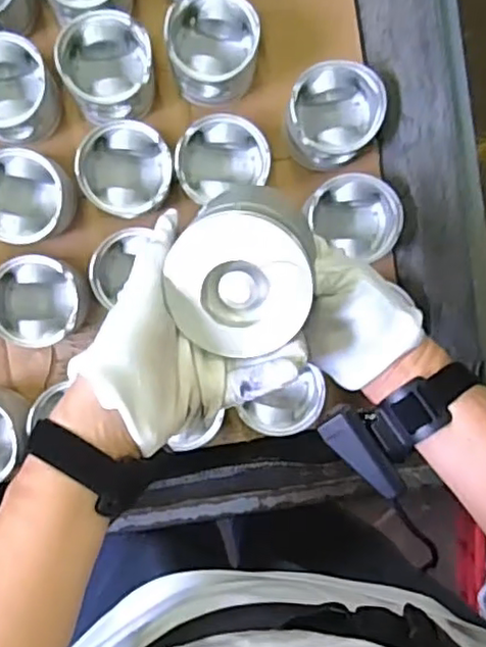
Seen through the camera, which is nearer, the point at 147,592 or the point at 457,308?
the point at 147,592

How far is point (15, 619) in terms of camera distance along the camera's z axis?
31.9 cm

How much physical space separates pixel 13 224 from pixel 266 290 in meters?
0.353

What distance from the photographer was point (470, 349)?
0.602m

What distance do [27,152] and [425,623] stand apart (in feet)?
1.748

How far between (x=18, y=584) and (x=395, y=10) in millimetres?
599

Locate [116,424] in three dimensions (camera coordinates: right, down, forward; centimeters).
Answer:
(-7.1, 5.7, 36.8)

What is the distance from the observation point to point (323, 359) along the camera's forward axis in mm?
468

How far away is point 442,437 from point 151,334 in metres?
0.198

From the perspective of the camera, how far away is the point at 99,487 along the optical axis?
35.8cm

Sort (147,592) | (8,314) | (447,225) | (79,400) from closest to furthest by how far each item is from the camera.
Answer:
(79,400), (147,592), (447,225), (8,314)

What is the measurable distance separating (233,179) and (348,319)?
1.010 feet

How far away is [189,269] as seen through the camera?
404 mm

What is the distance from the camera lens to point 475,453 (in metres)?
0.414

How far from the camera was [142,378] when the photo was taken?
1.222 ft

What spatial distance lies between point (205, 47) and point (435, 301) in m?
0.360

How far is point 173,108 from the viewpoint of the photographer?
0.735 m

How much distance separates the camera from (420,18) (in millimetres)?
596

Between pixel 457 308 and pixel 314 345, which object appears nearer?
pixel 314 345

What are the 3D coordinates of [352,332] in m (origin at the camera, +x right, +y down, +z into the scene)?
(0.074, 0.006, 0.450)

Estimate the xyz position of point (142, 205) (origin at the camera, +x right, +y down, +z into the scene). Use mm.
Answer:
(-102, -119, 660)

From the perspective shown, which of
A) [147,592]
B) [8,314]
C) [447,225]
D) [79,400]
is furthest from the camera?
[8,314]

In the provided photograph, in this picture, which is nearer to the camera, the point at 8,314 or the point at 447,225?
the point at 447,225
